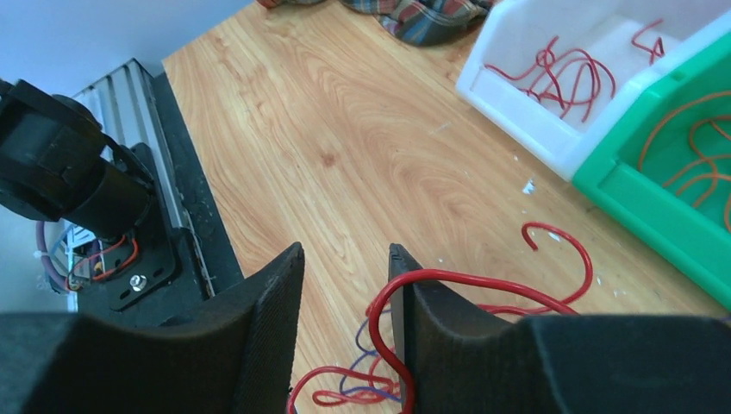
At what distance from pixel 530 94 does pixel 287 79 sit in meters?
0.26

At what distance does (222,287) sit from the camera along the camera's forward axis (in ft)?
1.05

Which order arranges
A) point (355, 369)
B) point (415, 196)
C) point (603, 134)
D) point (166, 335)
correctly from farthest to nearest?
1. point (415, 196)
2. point (355, 369)
3. point (603, 134)
4. point (166, 335)

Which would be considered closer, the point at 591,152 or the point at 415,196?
the point at 591,152

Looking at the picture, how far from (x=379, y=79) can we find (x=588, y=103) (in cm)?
19.0

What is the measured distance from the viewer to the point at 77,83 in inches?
21.52

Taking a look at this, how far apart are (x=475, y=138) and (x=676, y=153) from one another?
13.6 cm

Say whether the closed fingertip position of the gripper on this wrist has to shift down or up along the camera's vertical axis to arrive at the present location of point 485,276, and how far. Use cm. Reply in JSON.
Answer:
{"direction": "down", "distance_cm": 3.0}

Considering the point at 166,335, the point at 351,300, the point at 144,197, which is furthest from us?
the point at 144,197

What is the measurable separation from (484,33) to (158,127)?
1.325 ft

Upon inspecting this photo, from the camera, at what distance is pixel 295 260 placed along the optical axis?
0.12m

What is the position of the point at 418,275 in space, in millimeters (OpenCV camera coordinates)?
(16, 20, 104)

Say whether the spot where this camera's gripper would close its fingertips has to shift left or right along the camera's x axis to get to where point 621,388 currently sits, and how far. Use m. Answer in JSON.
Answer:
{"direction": "right", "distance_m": 0.027}

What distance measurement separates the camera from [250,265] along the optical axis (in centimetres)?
31.5

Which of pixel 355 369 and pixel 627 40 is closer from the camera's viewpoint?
pixel 355 369

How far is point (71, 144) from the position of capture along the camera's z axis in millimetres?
280

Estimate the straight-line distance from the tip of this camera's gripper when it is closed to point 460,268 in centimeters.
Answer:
13.8

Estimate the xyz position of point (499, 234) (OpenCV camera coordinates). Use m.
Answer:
(0.099, 0.021, 0.265)

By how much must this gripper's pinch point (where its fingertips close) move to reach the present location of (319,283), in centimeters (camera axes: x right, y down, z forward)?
(-2.7, 4.1, 13.9)

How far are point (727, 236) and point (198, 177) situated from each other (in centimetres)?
42.6

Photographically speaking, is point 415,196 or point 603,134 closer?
point 603,134

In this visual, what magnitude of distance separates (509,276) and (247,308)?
0.693ft

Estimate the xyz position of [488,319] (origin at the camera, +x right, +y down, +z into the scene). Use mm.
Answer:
(26, 23, 75)

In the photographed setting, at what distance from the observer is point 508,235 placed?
0.26 metres

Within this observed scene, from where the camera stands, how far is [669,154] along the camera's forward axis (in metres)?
0.25

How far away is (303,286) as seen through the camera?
0.952 ft

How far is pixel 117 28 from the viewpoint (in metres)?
0.52
